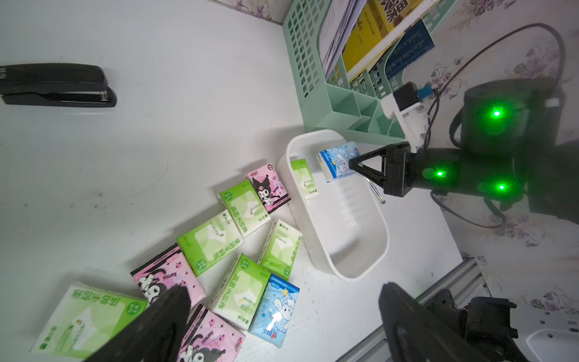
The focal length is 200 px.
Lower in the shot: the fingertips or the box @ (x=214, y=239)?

The fingertips.

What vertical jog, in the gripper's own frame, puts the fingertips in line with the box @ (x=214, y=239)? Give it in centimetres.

Down: 10.6cm.

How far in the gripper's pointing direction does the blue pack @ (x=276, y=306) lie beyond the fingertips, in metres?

0.117m.

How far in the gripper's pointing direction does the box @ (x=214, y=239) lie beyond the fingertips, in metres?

0.149m.

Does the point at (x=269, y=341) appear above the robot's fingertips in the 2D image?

No.

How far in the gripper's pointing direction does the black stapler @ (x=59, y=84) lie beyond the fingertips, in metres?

0.202m.

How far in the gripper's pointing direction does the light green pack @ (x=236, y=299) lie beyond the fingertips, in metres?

0.107m.

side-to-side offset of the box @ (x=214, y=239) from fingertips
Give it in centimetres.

Left: 9.7cm.

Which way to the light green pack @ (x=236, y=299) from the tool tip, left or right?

Left.

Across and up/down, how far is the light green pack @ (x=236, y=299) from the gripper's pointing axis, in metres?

Left: 0.065m / down: 0.164m.

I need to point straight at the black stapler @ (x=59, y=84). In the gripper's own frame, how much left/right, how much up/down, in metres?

Left: 0.272m / up: 0.073m.

